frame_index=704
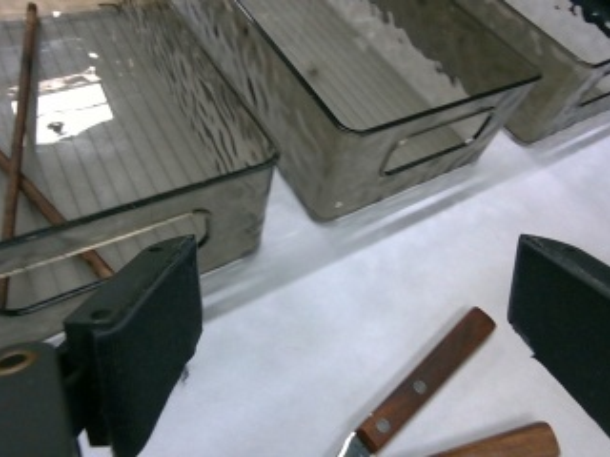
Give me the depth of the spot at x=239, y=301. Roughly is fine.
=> approximately 9 inches
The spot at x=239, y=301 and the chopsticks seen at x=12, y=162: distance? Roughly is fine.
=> approximately 6 inches
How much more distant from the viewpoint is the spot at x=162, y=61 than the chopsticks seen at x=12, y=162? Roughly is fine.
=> approximately 2 inches
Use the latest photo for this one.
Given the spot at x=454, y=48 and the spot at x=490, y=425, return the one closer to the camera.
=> the spot at x=490, y=425
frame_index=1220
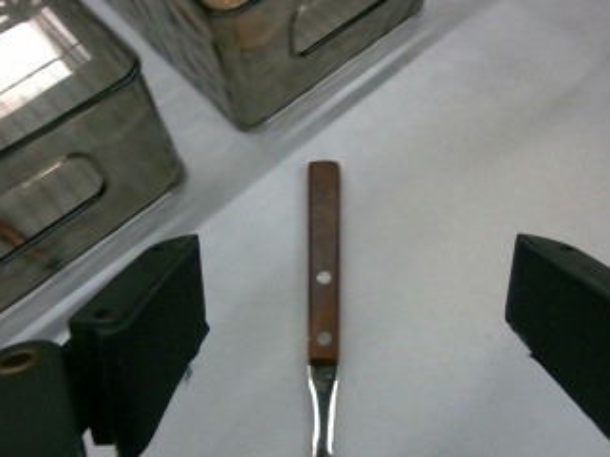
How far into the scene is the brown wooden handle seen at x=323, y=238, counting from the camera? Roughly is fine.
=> approximately 8 inches
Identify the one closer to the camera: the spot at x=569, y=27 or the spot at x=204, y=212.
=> the spot at x=204, y=212
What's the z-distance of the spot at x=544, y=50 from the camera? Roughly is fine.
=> approximately 10 inches
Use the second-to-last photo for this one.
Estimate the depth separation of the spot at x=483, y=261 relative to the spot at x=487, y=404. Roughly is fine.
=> approximately 2 inches
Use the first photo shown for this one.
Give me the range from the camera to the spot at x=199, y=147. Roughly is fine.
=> approximately 10 inches
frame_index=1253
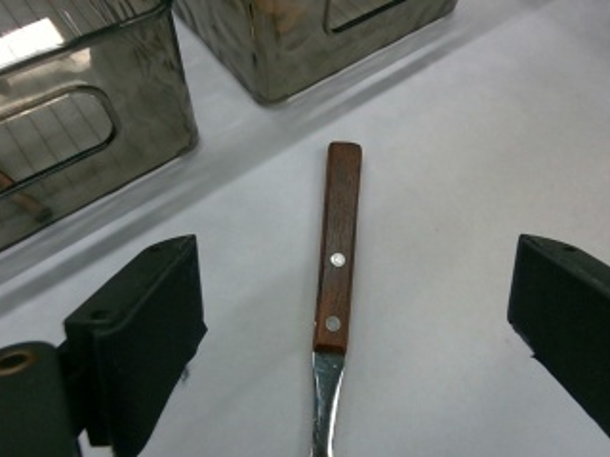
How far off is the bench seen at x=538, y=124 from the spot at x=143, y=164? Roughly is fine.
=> approximately 8 inches
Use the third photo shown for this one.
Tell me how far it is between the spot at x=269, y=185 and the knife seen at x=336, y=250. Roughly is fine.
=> approximately 2 inches
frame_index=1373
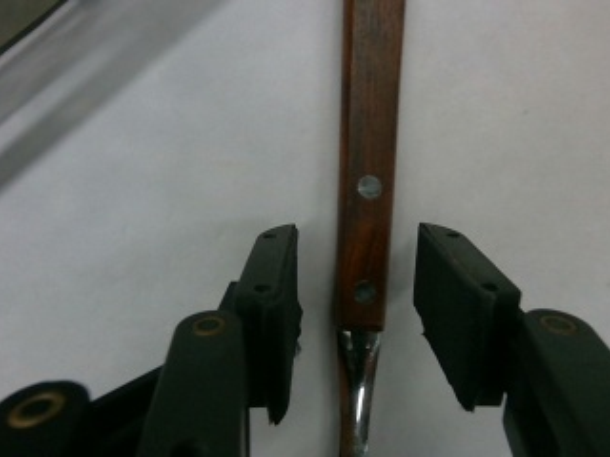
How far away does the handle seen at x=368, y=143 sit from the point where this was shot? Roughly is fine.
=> approximately 4 inches
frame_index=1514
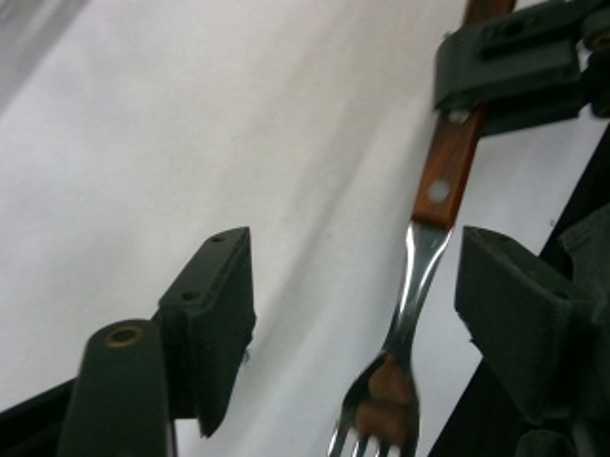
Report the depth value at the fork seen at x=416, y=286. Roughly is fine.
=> approximately 5 inches
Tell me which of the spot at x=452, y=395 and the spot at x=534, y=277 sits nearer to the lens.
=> the spot at x=534, y=277
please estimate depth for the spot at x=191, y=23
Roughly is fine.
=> approximately 7 inches
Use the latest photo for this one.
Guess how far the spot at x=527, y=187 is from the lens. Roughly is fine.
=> approximately 7 inches
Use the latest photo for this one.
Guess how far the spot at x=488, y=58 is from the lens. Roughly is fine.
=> approximately 4 inches
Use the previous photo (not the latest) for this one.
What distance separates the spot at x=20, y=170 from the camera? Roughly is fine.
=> approximately 4 inches
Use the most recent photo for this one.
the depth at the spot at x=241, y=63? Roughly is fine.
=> approximately 7 inches
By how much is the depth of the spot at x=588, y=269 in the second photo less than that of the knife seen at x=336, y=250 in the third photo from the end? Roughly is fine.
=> 4 inches
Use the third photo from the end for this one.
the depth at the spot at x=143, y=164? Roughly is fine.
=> approximately 7 inches
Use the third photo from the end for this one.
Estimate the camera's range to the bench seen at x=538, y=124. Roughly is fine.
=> approximately 9 inches
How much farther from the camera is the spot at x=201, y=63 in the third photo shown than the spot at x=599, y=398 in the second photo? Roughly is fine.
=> 6 inches
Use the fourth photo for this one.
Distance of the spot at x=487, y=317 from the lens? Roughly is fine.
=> approximately 3 inches
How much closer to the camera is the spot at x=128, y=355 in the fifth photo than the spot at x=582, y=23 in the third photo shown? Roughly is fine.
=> 8 inches
